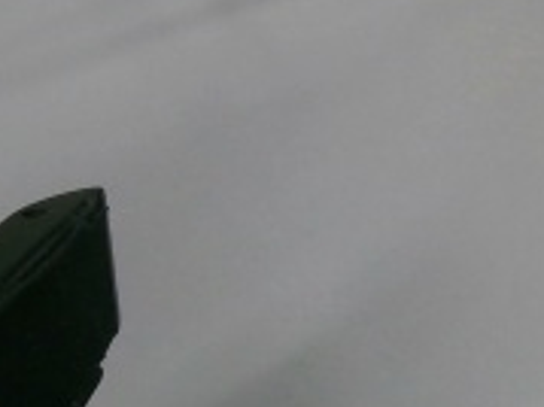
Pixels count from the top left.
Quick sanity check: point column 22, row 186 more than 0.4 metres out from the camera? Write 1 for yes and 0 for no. 0
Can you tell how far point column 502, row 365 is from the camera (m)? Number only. 0.155
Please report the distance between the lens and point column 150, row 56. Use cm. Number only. 21.5
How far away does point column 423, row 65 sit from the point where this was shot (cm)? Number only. 21.9
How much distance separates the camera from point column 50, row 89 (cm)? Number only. 20.4
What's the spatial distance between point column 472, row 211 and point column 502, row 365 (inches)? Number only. 1.8
